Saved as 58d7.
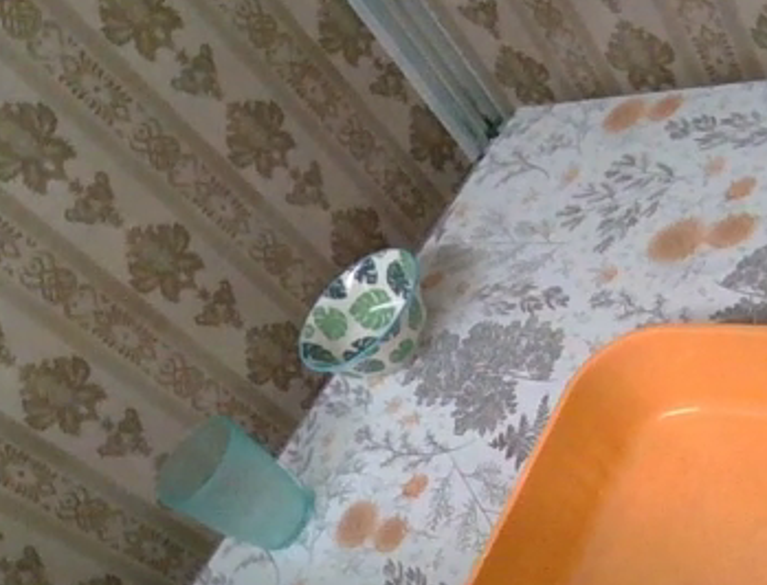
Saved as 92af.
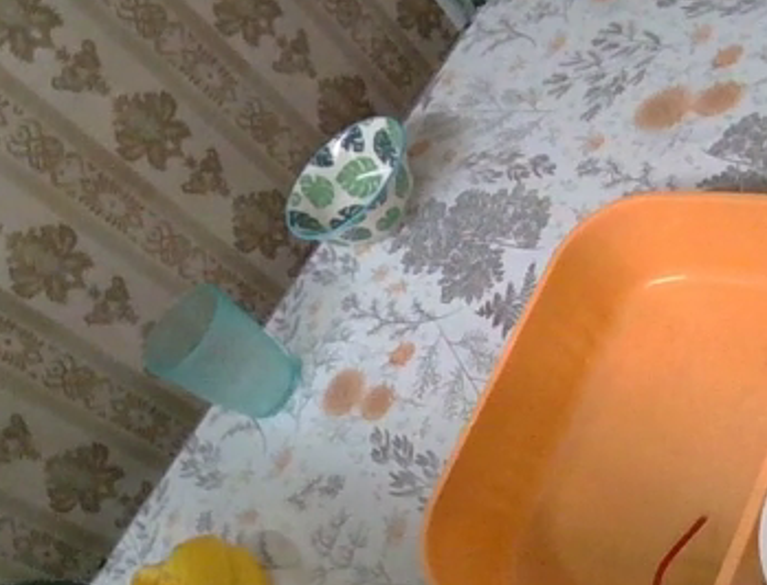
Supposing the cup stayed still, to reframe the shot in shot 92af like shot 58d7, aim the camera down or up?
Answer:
up
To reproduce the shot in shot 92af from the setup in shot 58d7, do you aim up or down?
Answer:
down
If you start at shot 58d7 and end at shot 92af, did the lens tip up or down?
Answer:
down
